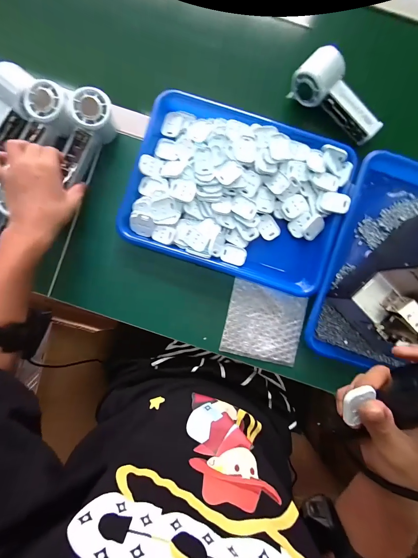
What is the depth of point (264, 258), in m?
0.395
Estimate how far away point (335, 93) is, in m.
0.388
